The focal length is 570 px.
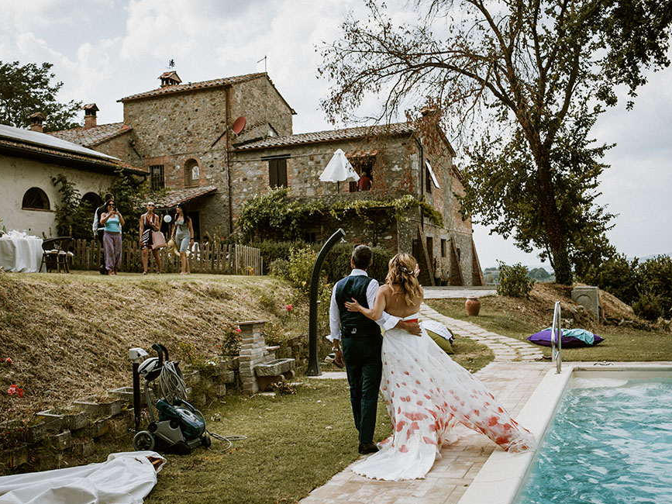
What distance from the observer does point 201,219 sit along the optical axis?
26932mm

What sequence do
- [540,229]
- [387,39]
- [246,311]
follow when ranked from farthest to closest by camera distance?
1. [540,229]
2. [387,39]
3. [246,311]

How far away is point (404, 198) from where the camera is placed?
23.3m

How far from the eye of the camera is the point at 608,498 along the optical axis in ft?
15.1

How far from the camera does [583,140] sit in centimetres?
2083

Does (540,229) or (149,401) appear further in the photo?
(540,229)

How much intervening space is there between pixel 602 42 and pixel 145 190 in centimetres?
1533

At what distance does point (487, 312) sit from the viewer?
1607 cm

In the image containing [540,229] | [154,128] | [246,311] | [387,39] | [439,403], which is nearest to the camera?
[439,403]

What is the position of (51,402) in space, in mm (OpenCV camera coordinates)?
(-2915, 1537, 5870)

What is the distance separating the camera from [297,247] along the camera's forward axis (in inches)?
824

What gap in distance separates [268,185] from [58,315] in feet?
62.4

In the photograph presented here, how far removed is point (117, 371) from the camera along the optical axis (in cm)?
703

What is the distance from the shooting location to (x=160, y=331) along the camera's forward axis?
855cm

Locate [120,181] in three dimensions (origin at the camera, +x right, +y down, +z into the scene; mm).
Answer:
(-7427, -2446, 19743)

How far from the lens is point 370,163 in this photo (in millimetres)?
24889

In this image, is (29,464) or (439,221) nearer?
(29,464)

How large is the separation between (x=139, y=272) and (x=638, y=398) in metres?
12.0

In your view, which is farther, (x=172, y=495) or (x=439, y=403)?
(x=439, y=403)

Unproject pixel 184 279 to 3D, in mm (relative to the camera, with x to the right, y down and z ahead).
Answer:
(-3115, 564, 11748)

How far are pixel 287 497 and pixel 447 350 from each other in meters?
7.50

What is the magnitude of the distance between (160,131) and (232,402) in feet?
74.4

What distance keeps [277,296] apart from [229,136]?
1477cm
